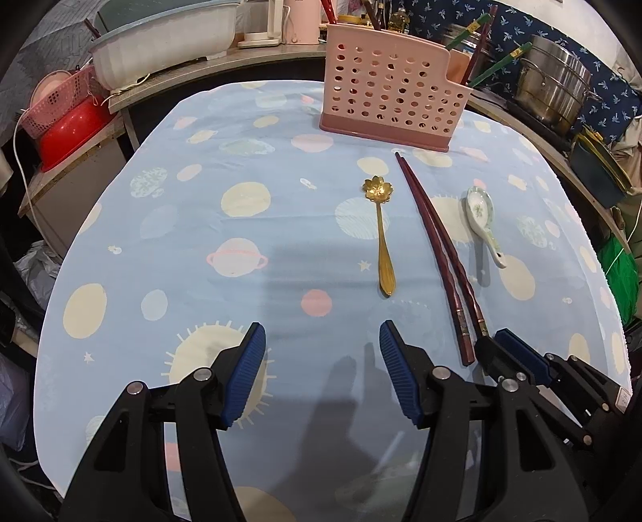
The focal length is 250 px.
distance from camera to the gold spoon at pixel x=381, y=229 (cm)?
19.9 centimeters
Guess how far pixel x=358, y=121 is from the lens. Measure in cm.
27.6 centimeters
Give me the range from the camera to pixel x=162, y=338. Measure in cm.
13.4 centimeters
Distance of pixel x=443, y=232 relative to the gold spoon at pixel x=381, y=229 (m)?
0.058 meters
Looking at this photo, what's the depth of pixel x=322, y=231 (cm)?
19.2 centimeters
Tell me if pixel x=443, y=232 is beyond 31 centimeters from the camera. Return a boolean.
False
